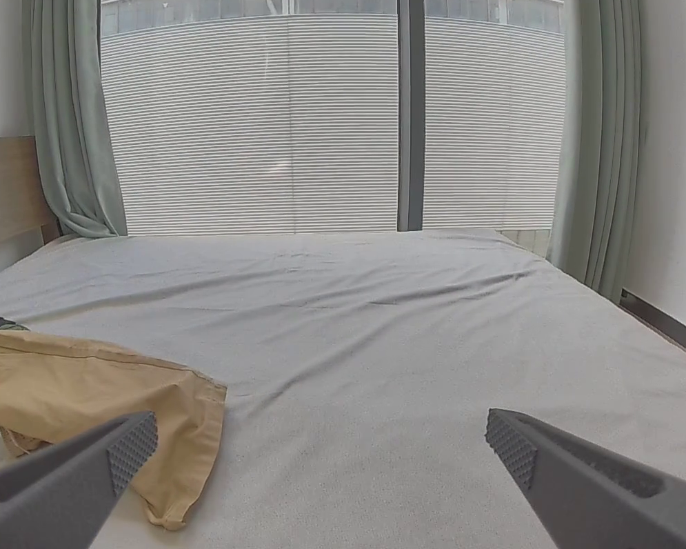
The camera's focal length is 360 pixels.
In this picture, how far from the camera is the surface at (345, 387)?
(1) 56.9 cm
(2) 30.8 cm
1
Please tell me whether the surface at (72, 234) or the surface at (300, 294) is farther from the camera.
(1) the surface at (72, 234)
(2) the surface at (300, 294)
1
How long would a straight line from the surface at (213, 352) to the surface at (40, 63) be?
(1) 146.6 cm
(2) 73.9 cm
1
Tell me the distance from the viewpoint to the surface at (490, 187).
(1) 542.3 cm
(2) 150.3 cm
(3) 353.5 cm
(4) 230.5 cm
2
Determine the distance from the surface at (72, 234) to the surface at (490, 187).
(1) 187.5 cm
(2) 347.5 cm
1
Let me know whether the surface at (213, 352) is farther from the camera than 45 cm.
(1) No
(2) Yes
2
